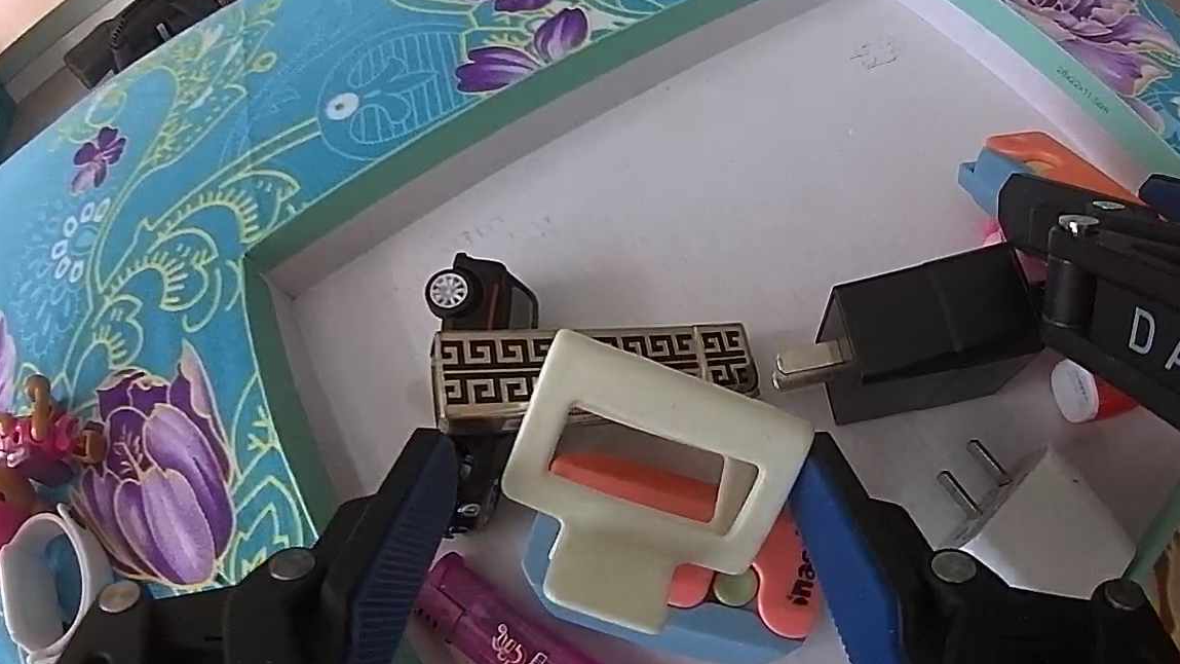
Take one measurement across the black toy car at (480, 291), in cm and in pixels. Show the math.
Real size ≈ 2.9 cm
Edge pixels: (424, 291), (533, 291)
Size in the image = 533 - 424 = 109 px
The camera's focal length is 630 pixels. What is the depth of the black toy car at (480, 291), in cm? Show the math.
Depth = focal length · real size / size in the image = 630 · 2.9 / 109 = 16.8 cm
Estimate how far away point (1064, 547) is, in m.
0.114
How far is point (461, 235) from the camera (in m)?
0.206
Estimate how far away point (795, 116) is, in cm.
21.9
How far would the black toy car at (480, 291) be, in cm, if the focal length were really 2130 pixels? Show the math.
Depth = focal length · real size / size in the image = 2130 · 2.9 / 109 = 56.7 cm
